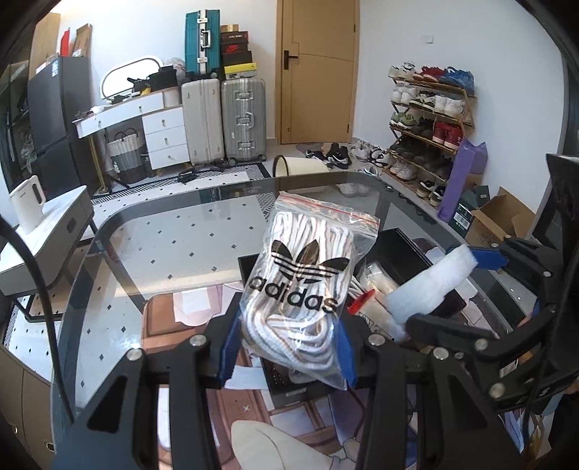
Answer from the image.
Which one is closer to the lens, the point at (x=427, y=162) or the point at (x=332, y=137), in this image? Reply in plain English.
Looks like the point at (x=427, y=162).
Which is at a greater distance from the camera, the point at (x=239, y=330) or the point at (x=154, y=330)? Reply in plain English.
The point at (x=154, y=330), I'd say.
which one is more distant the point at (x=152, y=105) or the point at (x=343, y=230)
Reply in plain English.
I'd go with the point at (x=152, y=105).
